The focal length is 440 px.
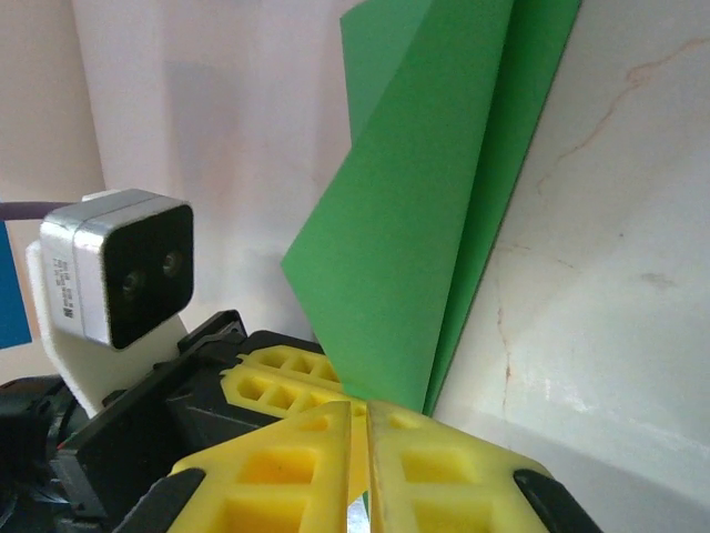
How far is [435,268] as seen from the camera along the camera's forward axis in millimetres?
110

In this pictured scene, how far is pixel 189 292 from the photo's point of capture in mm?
163

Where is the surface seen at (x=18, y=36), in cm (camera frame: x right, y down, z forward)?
(-45.8, -31.5, 59.2)

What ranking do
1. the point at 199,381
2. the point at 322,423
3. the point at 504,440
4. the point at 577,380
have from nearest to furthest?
the point at 322,423 → the point at 577,380 → the point at 504,440 → the point at 199,381

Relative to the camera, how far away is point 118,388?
156mm

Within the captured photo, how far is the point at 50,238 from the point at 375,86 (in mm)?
102

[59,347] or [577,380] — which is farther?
[59,347]

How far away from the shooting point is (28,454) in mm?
172

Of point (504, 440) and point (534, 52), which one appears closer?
point (534, 52)

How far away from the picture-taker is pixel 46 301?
0.131 metres

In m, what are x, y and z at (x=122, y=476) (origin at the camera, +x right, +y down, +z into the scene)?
(-0.070, 0.064, 0.131)

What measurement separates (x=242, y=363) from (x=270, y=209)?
3.48 inches

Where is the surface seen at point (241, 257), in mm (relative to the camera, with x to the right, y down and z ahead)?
(-66, -6, 260)

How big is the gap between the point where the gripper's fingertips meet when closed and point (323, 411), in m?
0.014

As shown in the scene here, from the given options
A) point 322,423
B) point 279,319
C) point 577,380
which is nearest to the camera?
point 322,423

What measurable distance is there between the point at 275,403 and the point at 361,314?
4.9 cm

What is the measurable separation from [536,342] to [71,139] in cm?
72.9

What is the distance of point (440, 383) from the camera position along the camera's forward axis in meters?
0.139

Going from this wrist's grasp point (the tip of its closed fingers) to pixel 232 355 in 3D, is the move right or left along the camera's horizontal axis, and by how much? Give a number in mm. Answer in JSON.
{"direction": "left", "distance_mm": 46}

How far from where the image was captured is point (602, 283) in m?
0.095

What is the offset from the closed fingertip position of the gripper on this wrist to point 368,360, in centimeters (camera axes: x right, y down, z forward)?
(0.3, -0.7, 3.2)

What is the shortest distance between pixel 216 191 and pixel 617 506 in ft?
0.818

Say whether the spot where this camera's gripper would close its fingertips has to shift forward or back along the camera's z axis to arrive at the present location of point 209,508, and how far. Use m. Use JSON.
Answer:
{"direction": "back", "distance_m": 0.038}

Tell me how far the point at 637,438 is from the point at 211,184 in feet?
0.845

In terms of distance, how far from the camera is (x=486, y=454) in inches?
2.68

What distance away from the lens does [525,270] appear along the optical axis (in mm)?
110
